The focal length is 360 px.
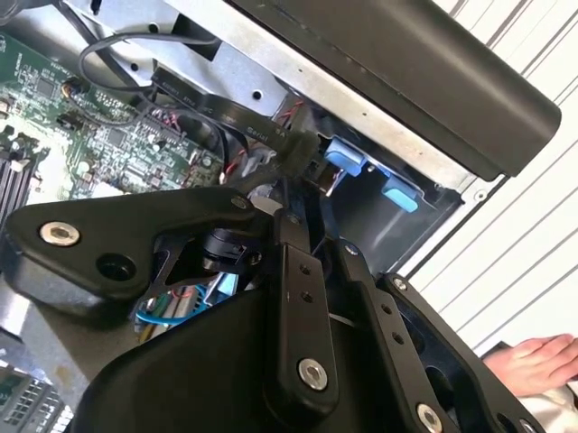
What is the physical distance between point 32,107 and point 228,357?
0.305 meters

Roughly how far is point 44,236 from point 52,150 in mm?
279

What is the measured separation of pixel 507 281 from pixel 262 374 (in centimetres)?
38.5

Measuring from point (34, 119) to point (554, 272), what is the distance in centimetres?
50.7

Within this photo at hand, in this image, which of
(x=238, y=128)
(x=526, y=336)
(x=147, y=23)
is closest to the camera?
(x=238, y=128)

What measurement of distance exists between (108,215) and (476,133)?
0.128 metres

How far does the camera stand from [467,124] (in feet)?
0.437

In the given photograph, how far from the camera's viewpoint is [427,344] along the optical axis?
103 millimetres

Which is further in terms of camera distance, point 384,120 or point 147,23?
point 147,23

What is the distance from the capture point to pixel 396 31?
0.120 m

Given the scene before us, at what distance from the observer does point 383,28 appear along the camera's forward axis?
0.120m

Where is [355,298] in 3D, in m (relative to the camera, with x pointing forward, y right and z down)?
(0.100, 0.019, 0.023)

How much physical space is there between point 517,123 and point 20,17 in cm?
32.9

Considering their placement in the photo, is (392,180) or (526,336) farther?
(526,336)

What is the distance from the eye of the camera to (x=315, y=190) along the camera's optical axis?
0.522ft

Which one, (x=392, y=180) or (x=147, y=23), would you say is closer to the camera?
(x=392, y=180)

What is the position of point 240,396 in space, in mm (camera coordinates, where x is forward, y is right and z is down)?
(64, -8, 33)

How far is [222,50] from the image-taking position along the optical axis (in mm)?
187

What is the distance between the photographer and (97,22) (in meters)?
0.182

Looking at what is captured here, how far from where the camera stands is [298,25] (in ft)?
0.390

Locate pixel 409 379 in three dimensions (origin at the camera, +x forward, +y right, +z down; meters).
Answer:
(0.074, 0.025, 0.034)

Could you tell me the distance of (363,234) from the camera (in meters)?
0.222

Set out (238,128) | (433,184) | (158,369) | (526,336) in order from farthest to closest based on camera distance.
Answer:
(526,336) > (433,184) > (238,128) > (158,369)
